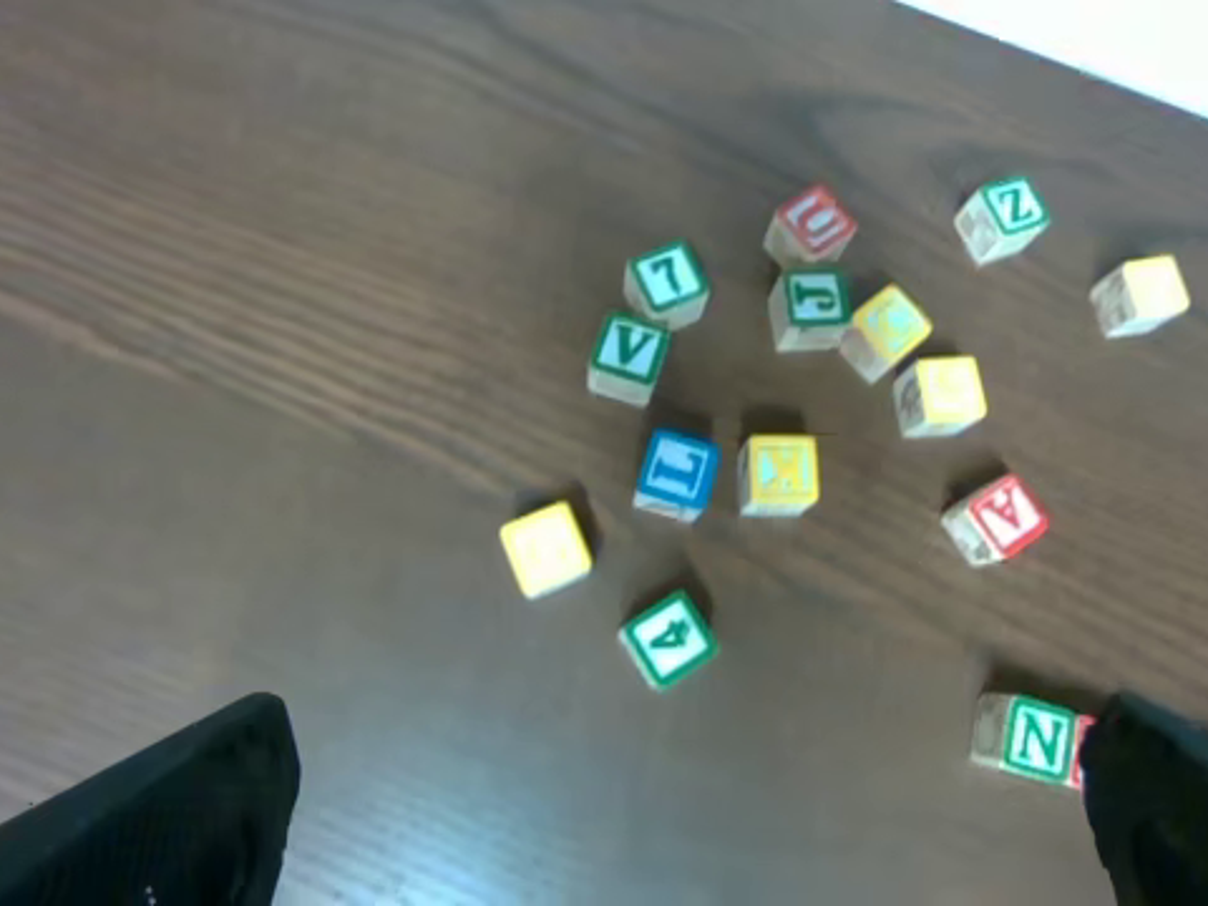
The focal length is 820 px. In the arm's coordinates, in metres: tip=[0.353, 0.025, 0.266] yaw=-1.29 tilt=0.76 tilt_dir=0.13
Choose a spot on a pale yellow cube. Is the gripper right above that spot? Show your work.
Pale yellow cube: at (781, 486)
Where the gripper would land: (587, 708)
Offset right in the image ~ 0.078 m
Offset up in the image ~ 0.094 m
Image right, in the arm's axes = (cos(yaw), sin(yaw)) = (cos(-1.29), sin(-1.29)) = (0.277, -0.961)
Image up, in the arm's axes = (-sin(yaw), cos(yaw)) = (0.961, 0.277)
Move = offset right * image right + offset up * image up = 0.078 * (0.277, -0.961) + 0.094 * (0.961, 0.277) = (0.112, -0.049) m
Goal = tip + move = (0.353, 0.025) + (0.112, -0.049) = (0.465, -0.024) m
Distance to move = sqrt(0.112**2 + (-0.049)**2) = 0.122 m
Lined up (within 0.02 m)? 0.122 >= 0.02, so no
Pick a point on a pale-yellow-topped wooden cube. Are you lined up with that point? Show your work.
Pale-yellow-topped wooden cube: at (942, 403)
Where the gripper would land: (587, 708)
Offset right in the image ~ 0.155 m
Offset up in the image ~ 0.137 m
Image right, in the arm's axes = (cos(yaw), sin(yaw)) = (cos(-1.29), sin(-1.29)) = (0.277, -0.961)
Image up, in the arm's axes = (-sin(yaw), cos(yaw)) = (0.961, 0.277)
Move = offset right * image right + offset up * image up = 0.155 * (0.277, -0.961) + 0.137 * (0.961, 0.277) = (0.175, -0.111) m
Goal = tip + move = (0.353, 0.025) + (0.175, -0.111) = (0.528, -0.086) m
Distance to move = sqrt(0.175**2 + (-0.111)**2) = 0.207 m
Lined up (within 0.02 m)? 0.207 >= 0.02, so no
